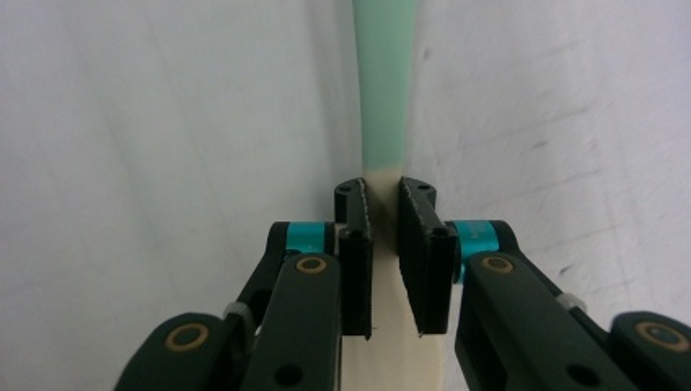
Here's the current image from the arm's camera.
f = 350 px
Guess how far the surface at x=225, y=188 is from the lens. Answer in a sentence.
The range from the camera to the surface at x=225, y=188 is 11.0 centimetres.

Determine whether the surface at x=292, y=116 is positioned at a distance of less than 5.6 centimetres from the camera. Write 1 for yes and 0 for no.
0

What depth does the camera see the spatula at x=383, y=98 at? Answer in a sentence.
Relative to the camera, the spatula at x=383, y=98 sits at a depth of 9.4 centimetres.

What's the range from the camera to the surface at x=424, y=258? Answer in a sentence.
Judging by eye, the surface at x=424, y=258 is 7.3 centimetres from the camera.

